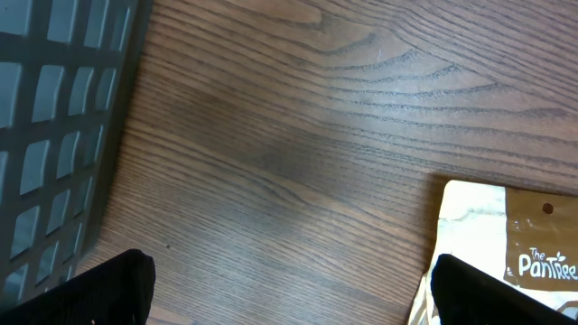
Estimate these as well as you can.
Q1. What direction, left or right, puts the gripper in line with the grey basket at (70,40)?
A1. left

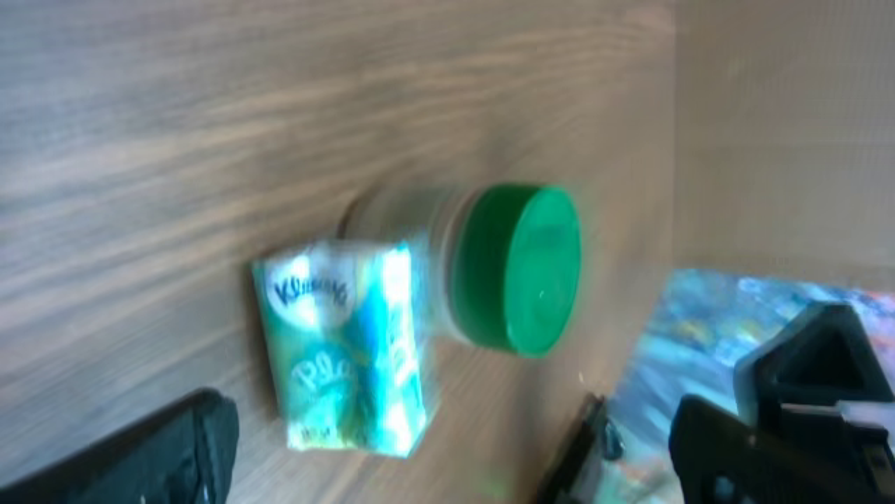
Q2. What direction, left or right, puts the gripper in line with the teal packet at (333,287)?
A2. left

